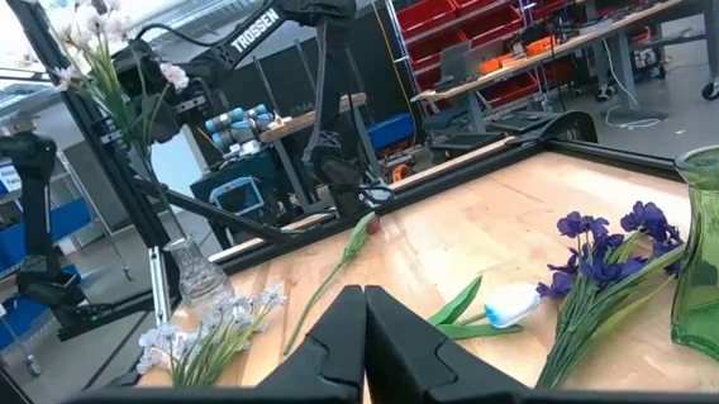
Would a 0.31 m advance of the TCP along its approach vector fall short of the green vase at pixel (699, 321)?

No

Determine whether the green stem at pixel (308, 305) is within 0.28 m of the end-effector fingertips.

No

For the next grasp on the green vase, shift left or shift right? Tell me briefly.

The green vase? right.

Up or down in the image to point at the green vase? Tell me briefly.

It's down.

